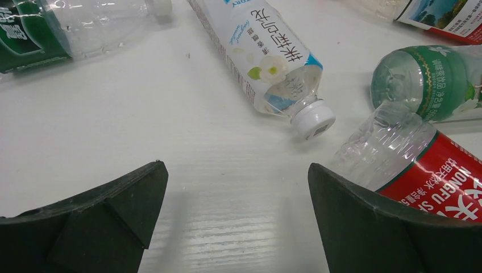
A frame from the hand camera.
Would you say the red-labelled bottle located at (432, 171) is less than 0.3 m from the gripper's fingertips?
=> yep
